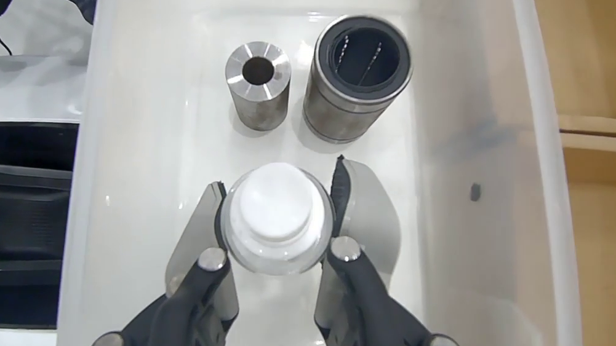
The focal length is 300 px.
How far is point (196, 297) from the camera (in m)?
0.077
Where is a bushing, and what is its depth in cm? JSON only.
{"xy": [258, 84], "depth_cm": 18.0}
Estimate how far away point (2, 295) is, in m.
0.461
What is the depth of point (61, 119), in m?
0.442
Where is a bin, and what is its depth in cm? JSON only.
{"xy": [526, 56], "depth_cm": 12.3}
